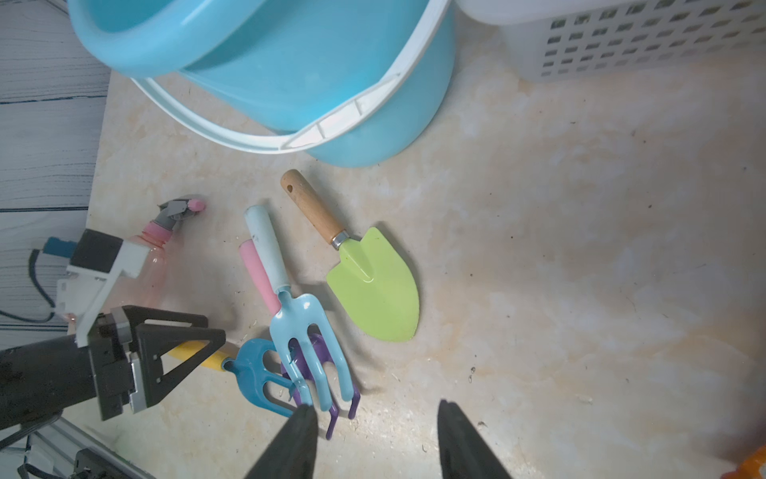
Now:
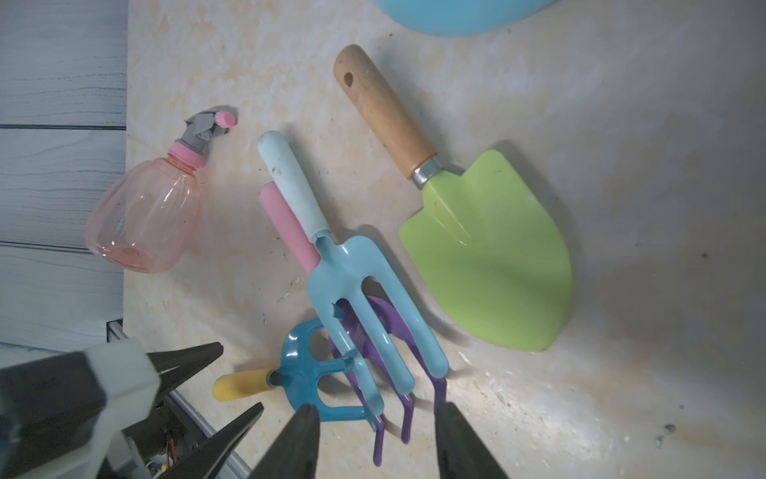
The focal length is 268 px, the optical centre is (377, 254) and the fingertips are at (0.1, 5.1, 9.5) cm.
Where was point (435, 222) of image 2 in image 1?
[348, 270]
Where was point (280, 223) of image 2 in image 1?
[254, 273]
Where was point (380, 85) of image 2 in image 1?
[309, 192]
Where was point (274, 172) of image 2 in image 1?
[254, 238]
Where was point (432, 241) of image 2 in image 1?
[347, 281]
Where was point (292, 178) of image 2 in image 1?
[266, 244]
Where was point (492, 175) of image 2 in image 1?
[374, 240]
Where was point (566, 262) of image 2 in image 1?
[415, 287]
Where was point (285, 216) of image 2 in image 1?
[258, 270]
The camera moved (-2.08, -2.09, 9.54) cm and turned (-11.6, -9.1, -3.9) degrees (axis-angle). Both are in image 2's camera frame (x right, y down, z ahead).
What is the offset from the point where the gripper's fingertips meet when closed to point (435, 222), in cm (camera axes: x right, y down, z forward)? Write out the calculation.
Match in image 1: (348, 270)
Lens distortion: small
Corrected for the turn = (348, 270) rotated by (11.6, 9.1, 3.9) degrees = (392, 215)
Disparity in x = 392 − 435 = -43 px
Pixels from centre = 392 − 377 = 15 px
Depth = (focal length × move right − pixels from centre × move ahead) ÷ disparity = (268 × (-2.08) − 15 × 9.54) ÷ (-43) = (-557.44 − 143.1) ÷ (-43) = -700.54 ÷ (-43) = 16.3 cm
Right of the camera = (x − centre x) × depth ÷ focal length = (435 − 377) × 16.3 ÷ 268 = 3.5 cm
Down from the camera = (y − centre y) × depth ÷ focal length = (222 − 254) × 16.3 ÷ 268 = -1.9 cm
From the fingertips = (right, down, depth) − fingertips = (3.5, -1.9, 16.3) − (0.1, 5.1, 9.5) = (3.4, -7.0, 6.8) cm
Between the fingers? no
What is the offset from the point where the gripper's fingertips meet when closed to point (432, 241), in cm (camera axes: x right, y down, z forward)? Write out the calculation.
Match in image 1: (347, 281)
Lens distortion: small
Corrected for the turn = (347, 281) rotated by (11.6, 9.1, 3.9) degrees = (390, 226)
Disparity in x = 390 − 432 = -42 px
Pixels from centre = 390 − 377 = 13 px
Depth = (focal length × move right − pixels from centre × move ahead) ÷ disparity = (268 × (-2.08) − 13 × 9.54) ÷ (-42) = (-557.44 − 124.02) ÷ (-42) = -681.46 ÷ (-42) = 16.2 cm
Right of the camera = (x − centre x) × depth ÷ focal length = (432 − 377) × 16.2 ÷ 268 = 3.3 cm
Down from the camera = (y − centre y) × depth ÷ focal length = (241 − 254) × 16.2 ÷ 268 = -0.8 cm
From the fingertips = (right, down, depth) − fingertips = (3.3, -0.8, 16.2) − (0.1, 5.1, 9.5) = (3.2, -5.9, 6.7) cm
Between the fingers? no
